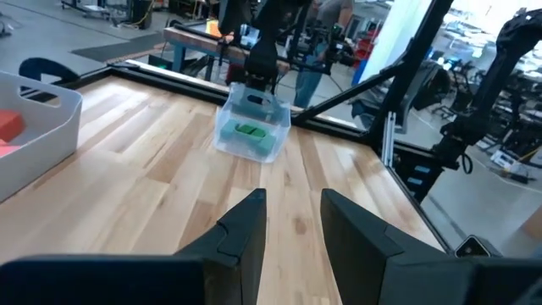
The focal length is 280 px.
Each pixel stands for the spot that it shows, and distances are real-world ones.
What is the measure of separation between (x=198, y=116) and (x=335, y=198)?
57.5 centimetres

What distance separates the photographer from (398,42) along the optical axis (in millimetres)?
3494

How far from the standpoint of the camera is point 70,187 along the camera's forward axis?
0.331 metres

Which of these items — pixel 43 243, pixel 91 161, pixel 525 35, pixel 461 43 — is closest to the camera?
pixel 43 243

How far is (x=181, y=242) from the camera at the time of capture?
0.308 meters

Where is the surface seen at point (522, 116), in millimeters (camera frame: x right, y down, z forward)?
(3447, -531, 3737)

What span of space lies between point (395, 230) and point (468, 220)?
3069 mm

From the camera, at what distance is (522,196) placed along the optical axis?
346.9cm

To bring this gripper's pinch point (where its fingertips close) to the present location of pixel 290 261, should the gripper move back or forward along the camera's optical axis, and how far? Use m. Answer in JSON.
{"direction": "forward", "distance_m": 0.219}

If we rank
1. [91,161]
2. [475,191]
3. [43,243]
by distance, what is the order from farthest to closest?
[475,191], [91,161], [43,243]

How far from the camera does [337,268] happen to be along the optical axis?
0.088 m

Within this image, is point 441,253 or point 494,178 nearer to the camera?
point 441,253

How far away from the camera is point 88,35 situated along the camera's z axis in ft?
12.723

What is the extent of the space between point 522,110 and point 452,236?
2774mm

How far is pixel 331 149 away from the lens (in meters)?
0.680

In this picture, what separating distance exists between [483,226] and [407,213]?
8.704ft

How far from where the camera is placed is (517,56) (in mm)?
659

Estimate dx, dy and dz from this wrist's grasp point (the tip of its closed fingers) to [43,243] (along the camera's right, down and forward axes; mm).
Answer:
(-230, 66, 151)

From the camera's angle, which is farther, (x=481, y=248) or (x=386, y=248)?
(x=481, y=248)

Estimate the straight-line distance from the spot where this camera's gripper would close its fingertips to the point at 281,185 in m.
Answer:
0.363

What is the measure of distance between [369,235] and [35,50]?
388.3 cm

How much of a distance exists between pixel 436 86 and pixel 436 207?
1.152 m

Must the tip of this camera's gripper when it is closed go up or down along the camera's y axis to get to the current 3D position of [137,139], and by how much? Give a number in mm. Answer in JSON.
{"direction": "up", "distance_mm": 46}

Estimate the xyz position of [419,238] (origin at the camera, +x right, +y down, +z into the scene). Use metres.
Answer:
(0.243, 0.138, 0.451)

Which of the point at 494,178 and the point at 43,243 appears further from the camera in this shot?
the point at 494,178

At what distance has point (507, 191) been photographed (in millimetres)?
3469

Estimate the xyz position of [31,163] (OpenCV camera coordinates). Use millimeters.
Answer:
(-274, 10, 308)
